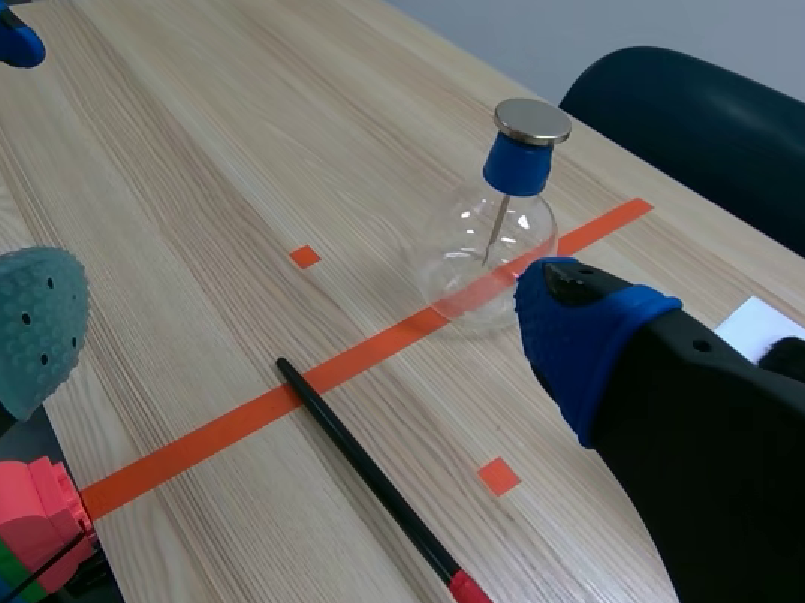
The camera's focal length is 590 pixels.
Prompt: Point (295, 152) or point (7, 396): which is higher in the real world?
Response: Point (7, 396)

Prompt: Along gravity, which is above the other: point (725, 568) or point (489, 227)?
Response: Point (725, 568)

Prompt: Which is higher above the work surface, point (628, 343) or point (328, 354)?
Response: Point (628, 343)

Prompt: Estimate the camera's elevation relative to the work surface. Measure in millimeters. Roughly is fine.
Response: 331mm

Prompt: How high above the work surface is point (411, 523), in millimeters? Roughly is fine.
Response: 20mm

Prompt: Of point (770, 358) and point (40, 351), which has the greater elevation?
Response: Point (40, 351)

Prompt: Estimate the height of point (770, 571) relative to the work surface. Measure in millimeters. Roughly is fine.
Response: 264mm

